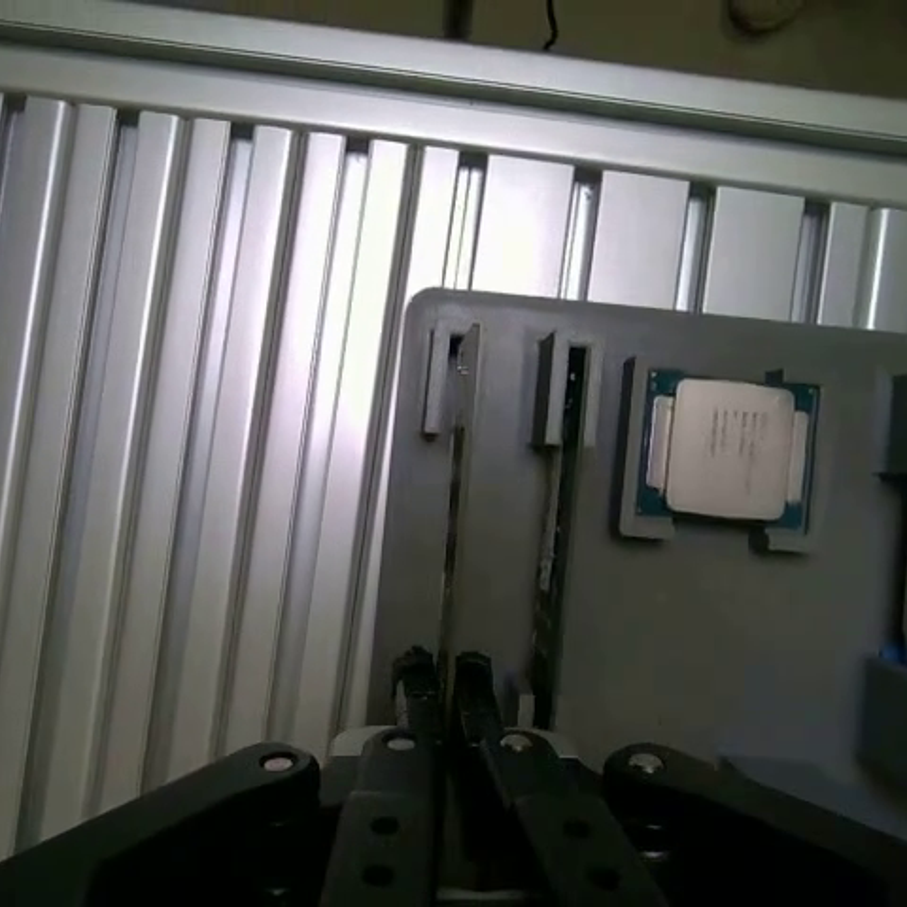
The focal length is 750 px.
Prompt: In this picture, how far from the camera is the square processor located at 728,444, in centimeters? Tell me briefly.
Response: The camera is separated from the square processor located at 728,444 by 22.9 cm.

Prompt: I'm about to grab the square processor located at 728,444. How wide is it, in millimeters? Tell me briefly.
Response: The square processor located at 728,444 measures 52 mm across.

